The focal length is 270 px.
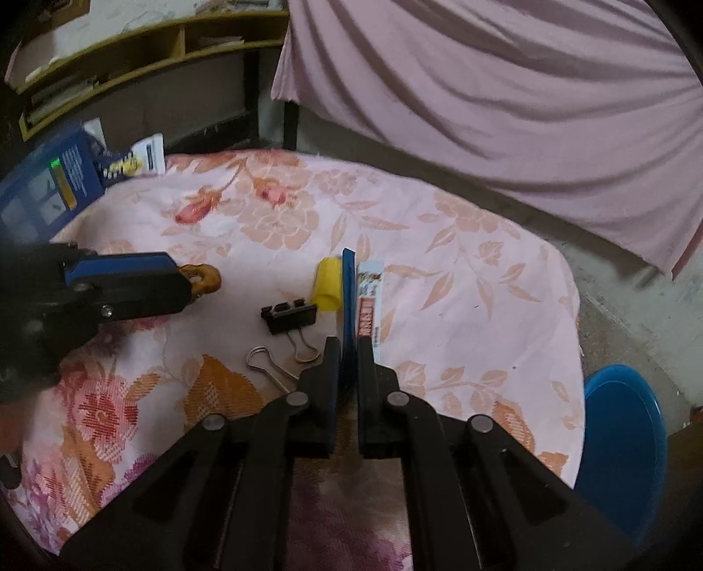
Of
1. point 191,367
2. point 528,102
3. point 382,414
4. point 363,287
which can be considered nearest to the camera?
point 382,414

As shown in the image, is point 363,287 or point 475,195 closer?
point 363,287

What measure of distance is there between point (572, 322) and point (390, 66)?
35.35 inches

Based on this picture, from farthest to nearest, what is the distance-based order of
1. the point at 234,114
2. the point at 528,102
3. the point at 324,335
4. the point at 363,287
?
the point at 234,114 > the point at 528,102 > the point at 363,287 > the point at 324,335

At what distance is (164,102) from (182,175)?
1.069m

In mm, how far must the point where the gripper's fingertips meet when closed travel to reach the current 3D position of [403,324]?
36

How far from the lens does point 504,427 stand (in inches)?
3.91

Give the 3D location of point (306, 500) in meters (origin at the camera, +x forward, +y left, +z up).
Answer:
(0.073, 0.014, -0.080)

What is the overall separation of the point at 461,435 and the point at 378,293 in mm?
98

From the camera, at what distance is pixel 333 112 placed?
2.886 ft

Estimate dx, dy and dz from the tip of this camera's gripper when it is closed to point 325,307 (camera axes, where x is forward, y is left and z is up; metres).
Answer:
(0.013, 0.012, 0.022)

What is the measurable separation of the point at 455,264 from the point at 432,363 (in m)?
0.072

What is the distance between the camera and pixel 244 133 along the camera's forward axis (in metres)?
1.220

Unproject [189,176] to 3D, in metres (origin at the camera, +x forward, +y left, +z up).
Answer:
(0.202, 0.143, 0.094)

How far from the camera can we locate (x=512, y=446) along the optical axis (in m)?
0.053

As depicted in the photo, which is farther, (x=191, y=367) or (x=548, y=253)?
(x=548, y=253)

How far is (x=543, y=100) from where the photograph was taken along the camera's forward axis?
514mm

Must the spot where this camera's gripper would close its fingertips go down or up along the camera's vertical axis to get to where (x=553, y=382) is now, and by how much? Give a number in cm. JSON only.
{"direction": "down", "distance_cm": 2.2}

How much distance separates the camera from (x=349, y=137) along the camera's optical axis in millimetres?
1055

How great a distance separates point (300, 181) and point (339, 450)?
0.188 meters

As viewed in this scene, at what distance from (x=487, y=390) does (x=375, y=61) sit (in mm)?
963

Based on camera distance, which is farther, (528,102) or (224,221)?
(528,102)

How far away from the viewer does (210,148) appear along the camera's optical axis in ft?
3.573

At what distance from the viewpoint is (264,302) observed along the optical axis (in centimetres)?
13.7

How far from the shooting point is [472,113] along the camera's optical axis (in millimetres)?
670

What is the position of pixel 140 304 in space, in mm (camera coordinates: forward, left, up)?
(77, 74, -9)

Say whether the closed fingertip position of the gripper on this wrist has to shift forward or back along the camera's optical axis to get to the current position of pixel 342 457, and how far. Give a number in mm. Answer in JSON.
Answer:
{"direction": "back", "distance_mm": 41}
